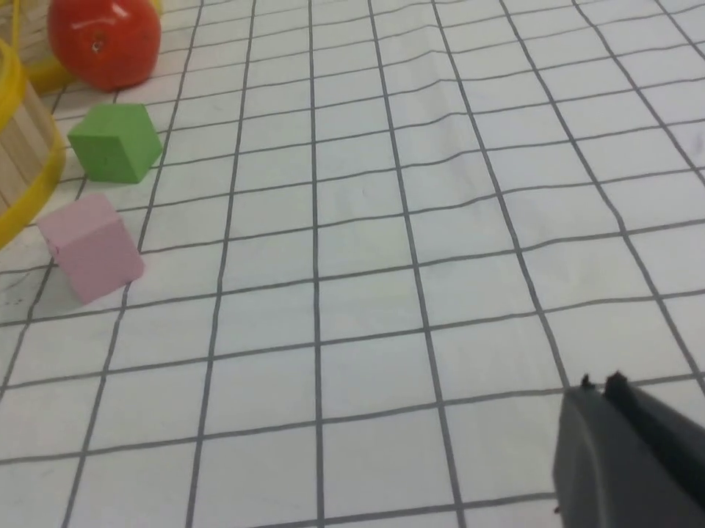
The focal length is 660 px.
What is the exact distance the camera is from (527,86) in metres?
0.42

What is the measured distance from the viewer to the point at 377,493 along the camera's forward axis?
0.799 ft

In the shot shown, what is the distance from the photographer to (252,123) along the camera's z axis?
44.0cm

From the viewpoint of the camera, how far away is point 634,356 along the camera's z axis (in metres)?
0.27

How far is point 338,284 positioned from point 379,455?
0.10m

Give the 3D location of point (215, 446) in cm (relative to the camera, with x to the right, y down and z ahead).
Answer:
(-5.5, 7.4, 26.8)

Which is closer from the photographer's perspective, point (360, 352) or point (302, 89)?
point (360, 352)

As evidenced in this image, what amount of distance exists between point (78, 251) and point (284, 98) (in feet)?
0.64

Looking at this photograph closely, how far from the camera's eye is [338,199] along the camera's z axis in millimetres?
369

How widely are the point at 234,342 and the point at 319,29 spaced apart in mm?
311

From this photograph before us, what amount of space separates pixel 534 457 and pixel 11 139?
1.080ft

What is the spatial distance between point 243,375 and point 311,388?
0.03 meters

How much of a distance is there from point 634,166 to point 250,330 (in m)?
0.22

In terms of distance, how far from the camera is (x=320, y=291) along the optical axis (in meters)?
0.32

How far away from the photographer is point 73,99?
0.51 metres

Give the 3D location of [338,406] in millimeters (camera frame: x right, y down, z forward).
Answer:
(-6, 59, 273)

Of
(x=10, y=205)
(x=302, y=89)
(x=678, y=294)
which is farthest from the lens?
(x=302, y=89)

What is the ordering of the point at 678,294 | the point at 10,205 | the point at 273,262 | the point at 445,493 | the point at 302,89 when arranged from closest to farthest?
1. the point at 445,493
2. the point at 678,294
3. the point at 273,262
4. the point at 10,205
5. the point at 302,89

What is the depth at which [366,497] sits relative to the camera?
0.798 ft

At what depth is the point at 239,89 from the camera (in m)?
0.48

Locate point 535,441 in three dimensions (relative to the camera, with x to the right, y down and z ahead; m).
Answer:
(0.068, 0.066, 0.249)

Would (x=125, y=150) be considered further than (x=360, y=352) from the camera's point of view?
Yes

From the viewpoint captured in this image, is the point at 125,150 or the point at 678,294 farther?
the point at 125,150
